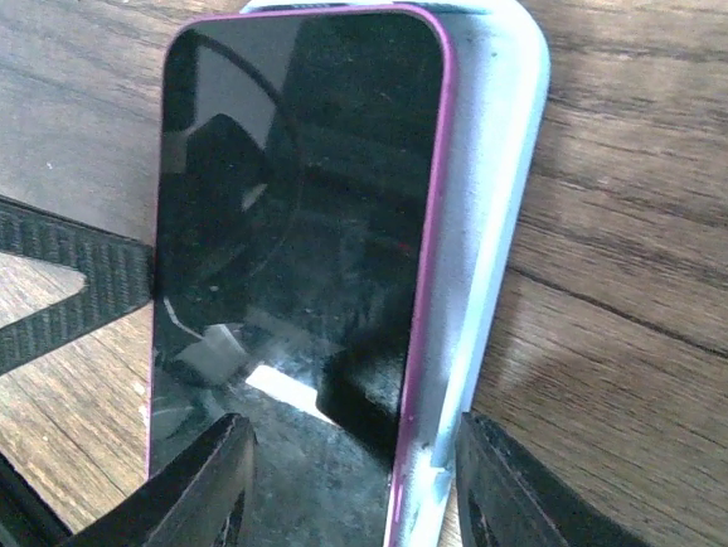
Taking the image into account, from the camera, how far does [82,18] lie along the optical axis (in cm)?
16.1

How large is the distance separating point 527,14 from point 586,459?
0.276ft

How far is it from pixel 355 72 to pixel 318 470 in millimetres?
85

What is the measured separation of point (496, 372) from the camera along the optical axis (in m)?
0.104

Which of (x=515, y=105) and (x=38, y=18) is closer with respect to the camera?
(x=515, y=105)

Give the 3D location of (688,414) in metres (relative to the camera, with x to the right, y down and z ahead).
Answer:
(0.057, 0.025, 0.088)

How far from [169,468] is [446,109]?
0.238 ft

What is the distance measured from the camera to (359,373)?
0.332 feet

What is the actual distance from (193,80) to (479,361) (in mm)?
90

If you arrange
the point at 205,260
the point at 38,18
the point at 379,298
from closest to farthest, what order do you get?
the point at 379,298 < the point at 205,260 < the point at 38,18

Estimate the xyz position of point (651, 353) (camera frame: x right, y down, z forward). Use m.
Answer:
(0.051, 0.014, 0.089)

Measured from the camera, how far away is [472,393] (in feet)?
0.338

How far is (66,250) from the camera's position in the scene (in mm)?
112

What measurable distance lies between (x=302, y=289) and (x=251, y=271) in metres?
0.015

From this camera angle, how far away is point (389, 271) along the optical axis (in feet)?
0.312

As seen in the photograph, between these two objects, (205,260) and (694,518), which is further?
(205,260)

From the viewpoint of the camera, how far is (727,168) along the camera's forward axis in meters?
0.080

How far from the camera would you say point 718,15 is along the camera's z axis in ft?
0.257

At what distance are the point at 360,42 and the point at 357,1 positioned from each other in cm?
1.6

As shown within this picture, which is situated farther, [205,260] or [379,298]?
[205,260]

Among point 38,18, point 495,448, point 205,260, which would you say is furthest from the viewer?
point 38,18

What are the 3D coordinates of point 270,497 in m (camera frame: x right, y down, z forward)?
(-0.023, 0.054, 0.119)

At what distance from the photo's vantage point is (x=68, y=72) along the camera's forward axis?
16.9cm
